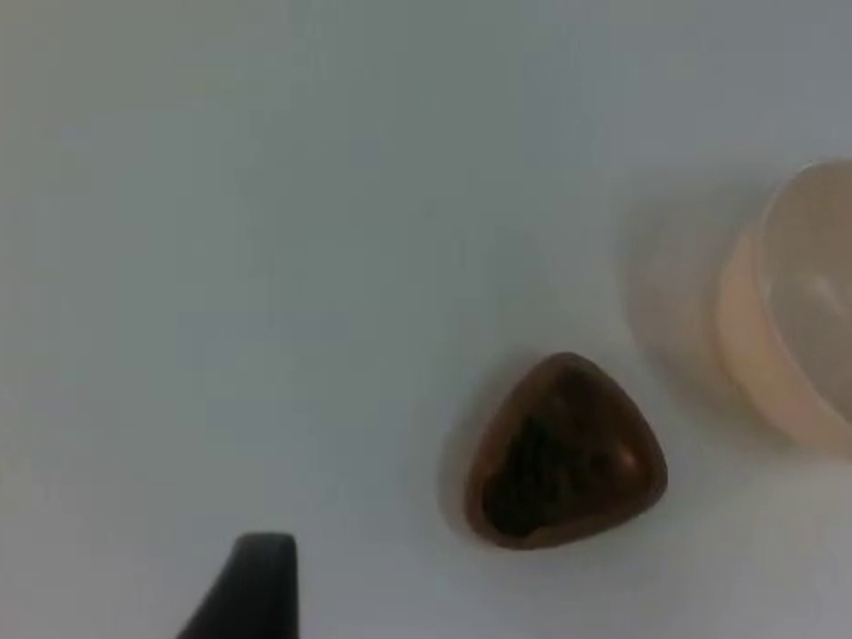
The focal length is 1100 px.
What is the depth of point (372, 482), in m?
0.458
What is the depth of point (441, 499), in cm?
46.4
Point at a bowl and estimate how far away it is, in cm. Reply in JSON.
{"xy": [809, 287], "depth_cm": 56.9}
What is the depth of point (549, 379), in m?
0.476
